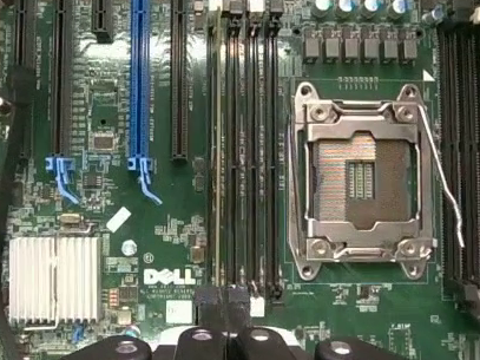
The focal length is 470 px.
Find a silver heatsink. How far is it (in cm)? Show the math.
Position in the image: (56, 279)
Edge pixels: (11, 279), (100, 279)
Span in the image = 100 - 11 = 89 px
Actual span: about 4.5 cm
Distance from the camera = focal length * actual span / span in the image = 470 * 4.5 / 89 = 23.8 cm
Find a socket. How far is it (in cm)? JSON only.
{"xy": [359, 177], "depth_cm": 24.4}
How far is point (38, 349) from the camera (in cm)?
23.9
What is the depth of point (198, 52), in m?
0.248
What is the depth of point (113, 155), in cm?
24.5
